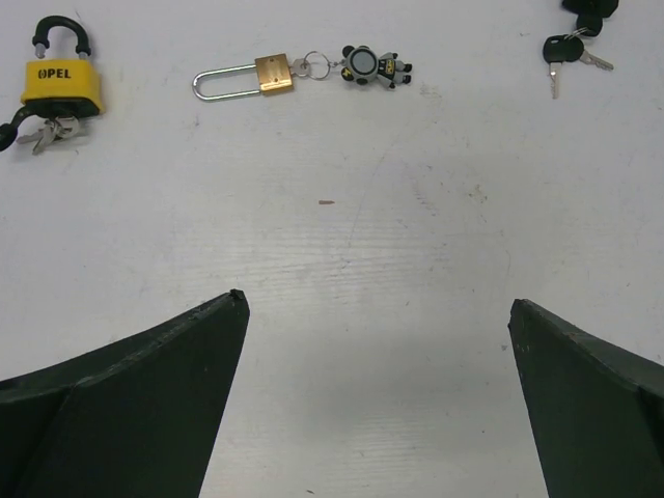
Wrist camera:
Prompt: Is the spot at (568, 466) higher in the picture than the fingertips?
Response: no

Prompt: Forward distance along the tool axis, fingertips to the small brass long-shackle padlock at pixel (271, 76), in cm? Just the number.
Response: 26.0

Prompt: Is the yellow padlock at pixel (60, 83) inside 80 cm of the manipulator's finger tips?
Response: yes

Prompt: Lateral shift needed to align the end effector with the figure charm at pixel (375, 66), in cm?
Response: left by 1.2

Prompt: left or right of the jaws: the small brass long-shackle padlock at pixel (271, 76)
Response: left

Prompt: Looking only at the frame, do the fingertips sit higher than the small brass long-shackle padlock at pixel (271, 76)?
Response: no

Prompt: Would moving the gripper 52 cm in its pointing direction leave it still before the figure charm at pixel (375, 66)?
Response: no

